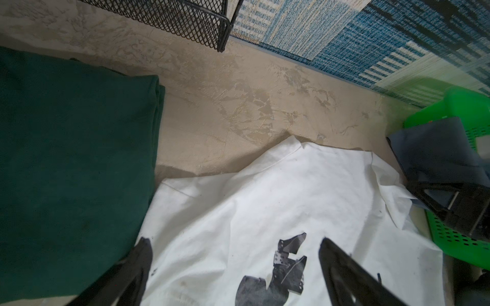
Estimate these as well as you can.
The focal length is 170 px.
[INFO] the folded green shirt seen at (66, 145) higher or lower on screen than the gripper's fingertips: higher
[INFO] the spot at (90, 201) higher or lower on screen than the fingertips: higher
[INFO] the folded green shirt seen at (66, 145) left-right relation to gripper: left
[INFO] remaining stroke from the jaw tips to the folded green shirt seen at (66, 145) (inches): 3.9
